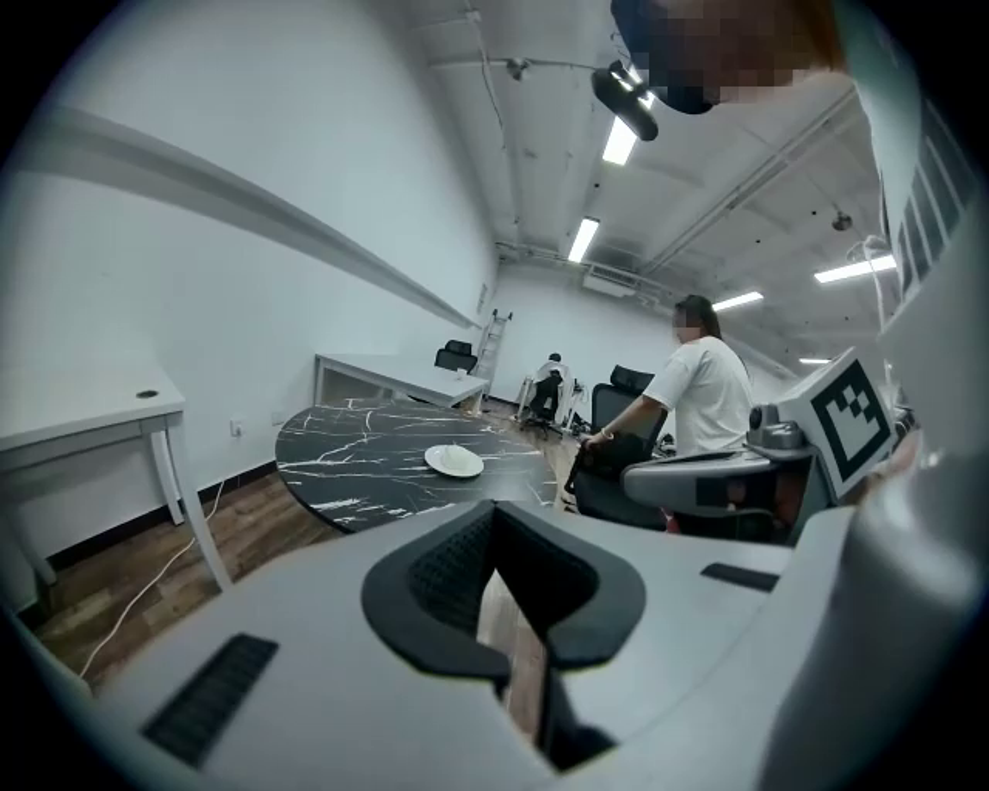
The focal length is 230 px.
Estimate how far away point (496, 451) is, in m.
0.74
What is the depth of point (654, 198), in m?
2.05
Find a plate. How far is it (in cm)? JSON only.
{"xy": [453, 462], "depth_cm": 56.8}
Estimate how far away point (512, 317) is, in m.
4.80
